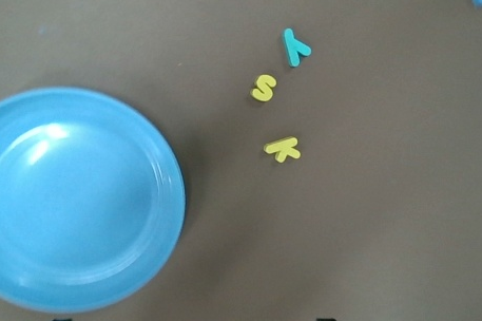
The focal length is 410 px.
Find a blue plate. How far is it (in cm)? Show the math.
Location: (61, 199)
Opposite edges: (61, 88), (61, 313)
Size in the image = 313 - 88 = 225 px
Actual size ≈ 19.8 cm
Depth = focal length · actual size / size in the image = 410 · 19.8 / 225 = 36.1 cm
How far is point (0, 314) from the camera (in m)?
0.377
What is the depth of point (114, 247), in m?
0.381
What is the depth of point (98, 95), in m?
0.330
